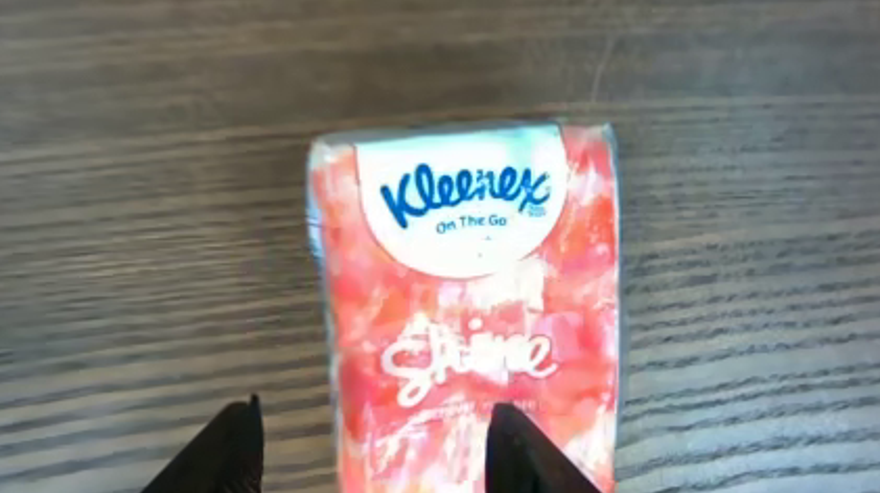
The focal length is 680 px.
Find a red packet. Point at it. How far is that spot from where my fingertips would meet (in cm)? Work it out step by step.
Where the fingertips would meet: at (372, 435), depth ≈ 9.5 cm
Red packet: at (460, 216), depth ≈ 11.8 cm
Ahead = object depth - fingertip depth = 11.8 - 9.5 = 2.3 cm
Right of the fingertips ≈ 1.5 cm
Down from the fingertips ≈ -3.0 cm
Straight-line distance = √(ahead² + right² + down²) = √(2.3² + 1.5² + (-3.0)²) = 4.1 cm
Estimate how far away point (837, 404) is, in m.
0.163
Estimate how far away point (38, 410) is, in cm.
14.0
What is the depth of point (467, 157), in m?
0.117
